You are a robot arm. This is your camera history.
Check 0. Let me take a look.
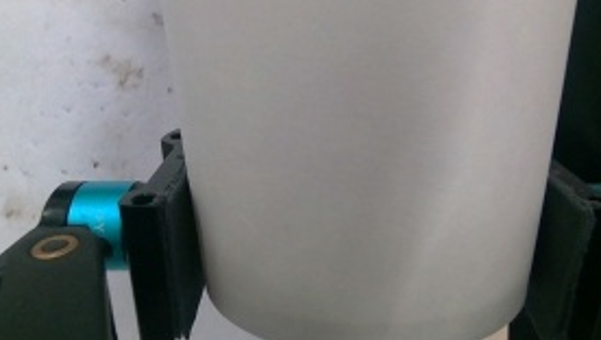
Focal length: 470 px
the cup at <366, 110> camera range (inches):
2.4
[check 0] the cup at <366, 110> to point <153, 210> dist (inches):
1.4
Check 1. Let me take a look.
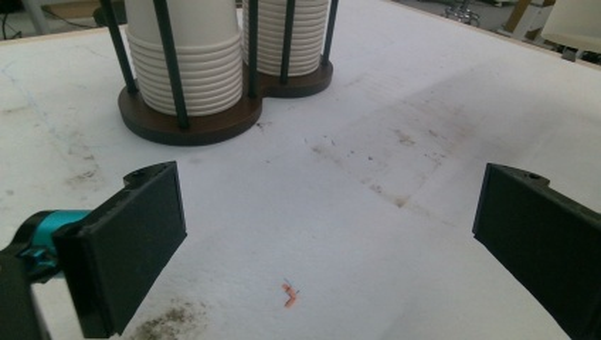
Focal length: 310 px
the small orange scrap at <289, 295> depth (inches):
5.6
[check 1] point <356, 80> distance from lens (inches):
12.8
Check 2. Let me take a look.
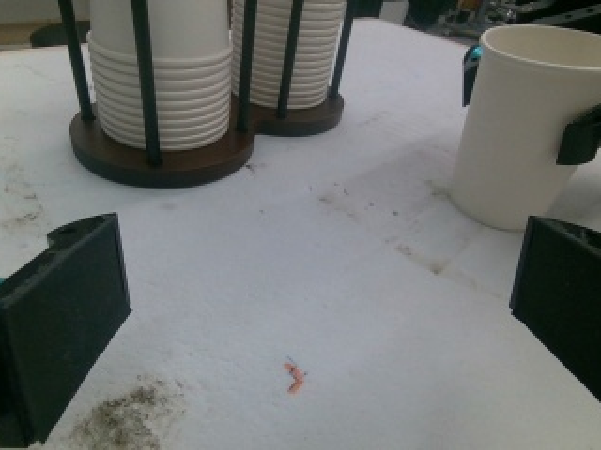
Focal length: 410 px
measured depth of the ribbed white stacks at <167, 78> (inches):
7.7
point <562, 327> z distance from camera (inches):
3.3
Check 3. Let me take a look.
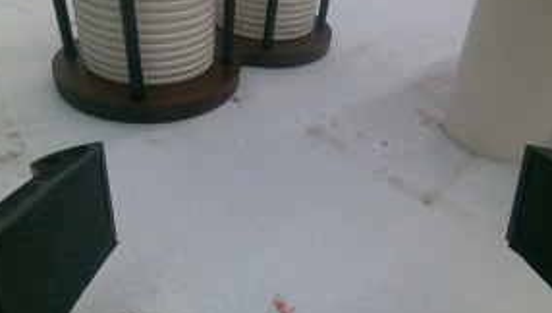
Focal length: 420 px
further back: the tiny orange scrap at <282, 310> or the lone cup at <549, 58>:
lone cup
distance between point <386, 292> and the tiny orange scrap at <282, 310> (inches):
1.6
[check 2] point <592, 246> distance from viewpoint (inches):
3.1
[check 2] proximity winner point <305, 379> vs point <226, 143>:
point <305, 379>
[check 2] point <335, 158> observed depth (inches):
10.6
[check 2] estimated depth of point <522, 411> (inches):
5.7
